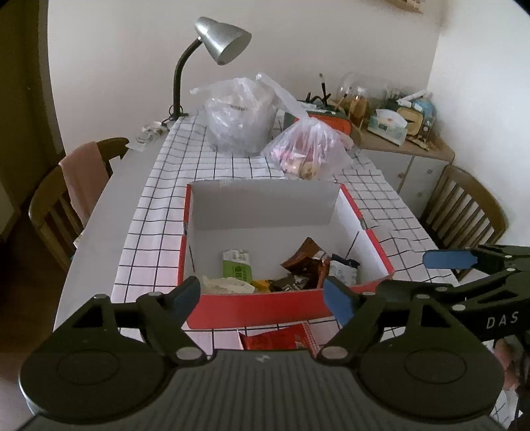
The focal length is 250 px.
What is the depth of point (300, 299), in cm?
27.9
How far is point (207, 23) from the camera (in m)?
0.549
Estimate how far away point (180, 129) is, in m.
0.760
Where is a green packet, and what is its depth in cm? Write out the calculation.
Position in the image: (236, 261)
Edge pixels: (222, 267), (250, 266)
Span in the image = √((250 − 222)² + (267 − 266)²) = 28 px
True span ≈ 4.4 cm
Distance = focal length × true span ÷ span in the image = 250 × 4.4 ÷ 28 = 39.3 cm
